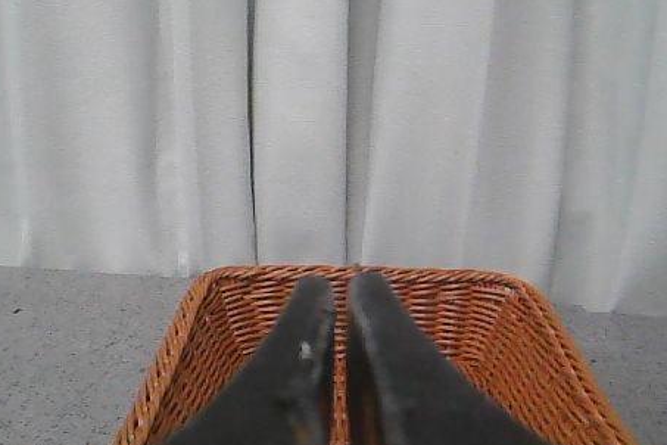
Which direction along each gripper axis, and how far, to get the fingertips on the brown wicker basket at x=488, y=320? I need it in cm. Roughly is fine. right: 11, down: 22, forward: 35
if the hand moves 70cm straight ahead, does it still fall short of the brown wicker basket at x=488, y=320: No.
